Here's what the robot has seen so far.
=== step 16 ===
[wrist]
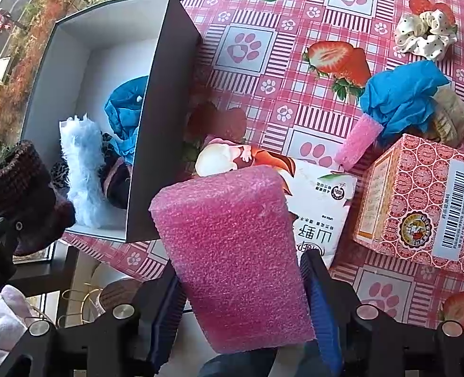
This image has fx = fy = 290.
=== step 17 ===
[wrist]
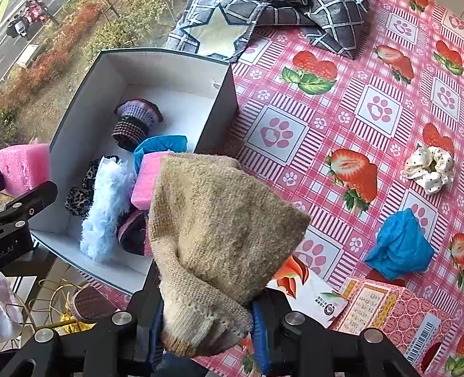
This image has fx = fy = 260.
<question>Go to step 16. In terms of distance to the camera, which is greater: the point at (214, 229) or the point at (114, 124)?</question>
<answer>the point at (114, 124)</answer>
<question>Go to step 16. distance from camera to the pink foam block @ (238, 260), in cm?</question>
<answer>10.1 cm</answer>
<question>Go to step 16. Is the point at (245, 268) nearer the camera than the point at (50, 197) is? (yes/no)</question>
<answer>yes</answer>
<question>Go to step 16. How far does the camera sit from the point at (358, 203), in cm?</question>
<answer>26.1 cm</answer>
